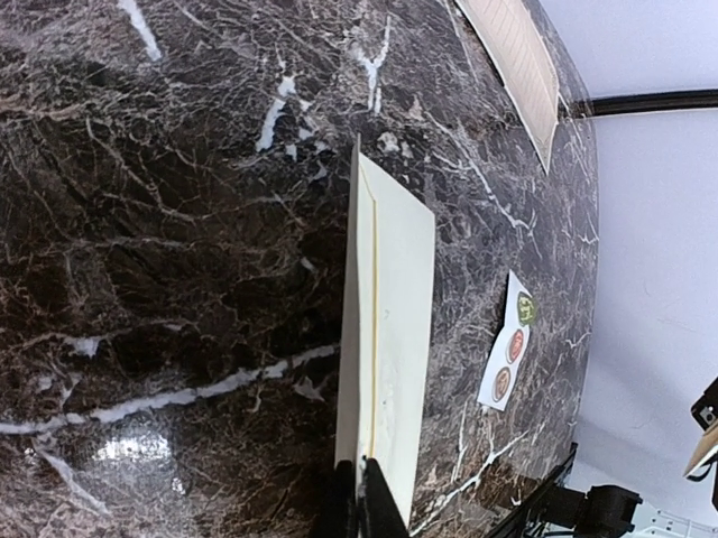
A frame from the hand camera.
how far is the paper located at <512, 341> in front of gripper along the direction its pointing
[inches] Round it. The approach-axis offset between the TCP and the paper located at <512, 341> is 8 in.
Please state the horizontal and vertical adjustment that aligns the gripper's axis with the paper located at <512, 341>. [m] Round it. The alignment correction needed for the paper located at <512, 341> in the end effector's frame is 0.14 m to the right and 0.09 m down.
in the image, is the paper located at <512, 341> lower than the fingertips No.
